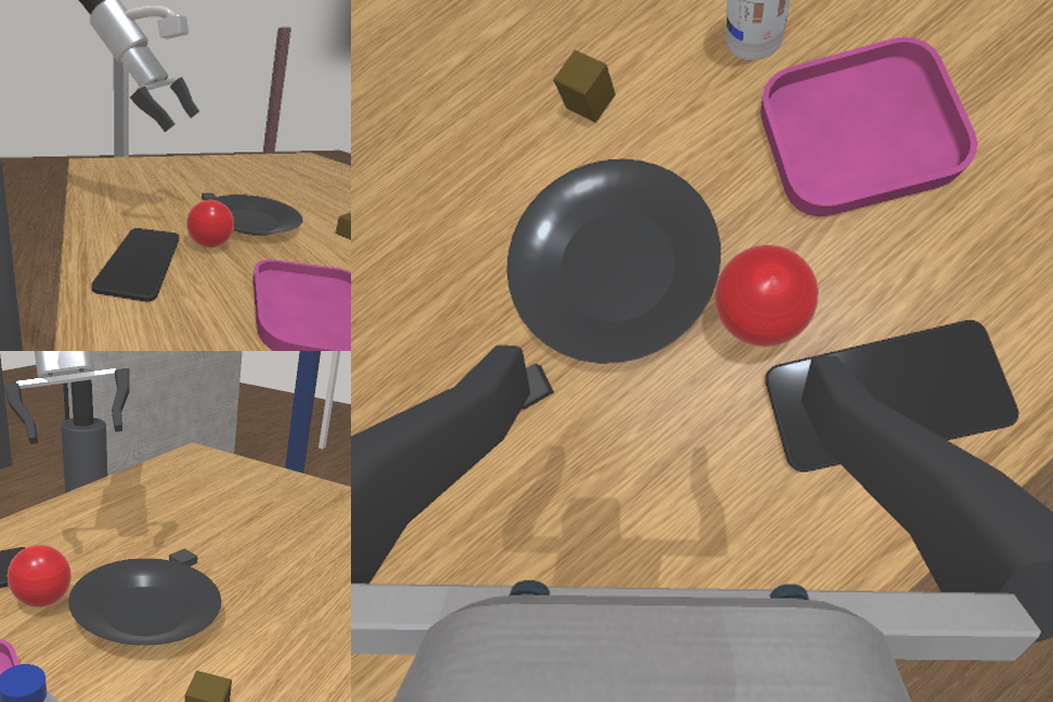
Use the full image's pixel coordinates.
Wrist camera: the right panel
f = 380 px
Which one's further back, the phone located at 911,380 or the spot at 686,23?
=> the spot at 686,23
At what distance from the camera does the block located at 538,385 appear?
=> 27.1 centimetres
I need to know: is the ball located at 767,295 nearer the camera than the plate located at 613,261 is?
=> yep
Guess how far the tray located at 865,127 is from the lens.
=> 31.4 centimetres
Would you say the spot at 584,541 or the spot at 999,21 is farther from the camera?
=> the spot at 999,21
